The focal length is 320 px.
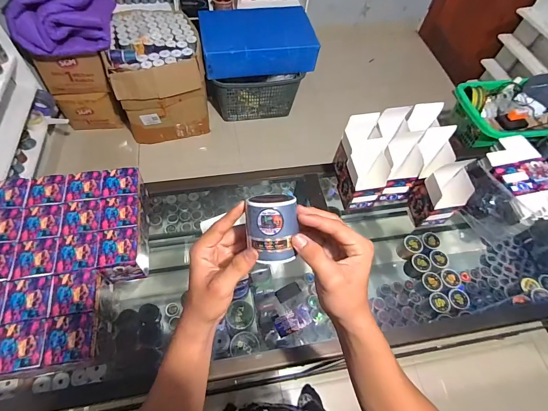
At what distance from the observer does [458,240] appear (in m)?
1.368

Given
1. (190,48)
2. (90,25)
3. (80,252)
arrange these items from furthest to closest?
(190,48), (90,25), (80,252)

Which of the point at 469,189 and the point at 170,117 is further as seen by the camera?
the point at 170,117

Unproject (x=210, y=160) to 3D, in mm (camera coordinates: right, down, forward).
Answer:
(-437, -311, 2170)

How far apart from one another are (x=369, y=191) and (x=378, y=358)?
42.0 centimetres

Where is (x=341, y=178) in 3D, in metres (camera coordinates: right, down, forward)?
(0.159, -0.064, 0.759)

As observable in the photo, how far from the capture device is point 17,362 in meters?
0.474

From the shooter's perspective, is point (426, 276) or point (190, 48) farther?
point (190, 48)

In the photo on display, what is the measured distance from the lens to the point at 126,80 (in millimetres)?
1535

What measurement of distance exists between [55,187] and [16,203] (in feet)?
0.239

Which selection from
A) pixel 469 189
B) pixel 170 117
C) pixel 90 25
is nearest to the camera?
pixel 469 189

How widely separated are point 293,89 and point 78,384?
1.753m

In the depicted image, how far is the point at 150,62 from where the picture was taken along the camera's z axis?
5.033ft

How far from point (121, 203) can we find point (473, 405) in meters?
2.117

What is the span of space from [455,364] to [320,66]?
232.0 centimetres

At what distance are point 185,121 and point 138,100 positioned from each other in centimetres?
29.7

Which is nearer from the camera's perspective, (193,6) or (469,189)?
(469,189)

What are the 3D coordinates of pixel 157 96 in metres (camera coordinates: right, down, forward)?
(-0.604, -0.562, 1.619)

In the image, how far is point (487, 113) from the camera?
1.555 metres

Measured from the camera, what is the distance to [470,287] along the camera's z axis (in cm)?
126.7

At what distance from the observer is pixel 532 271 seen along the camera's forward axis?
51.24 inches

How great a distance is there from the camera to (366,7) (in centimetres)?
245.1

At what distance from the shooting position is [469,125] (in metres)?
1.566
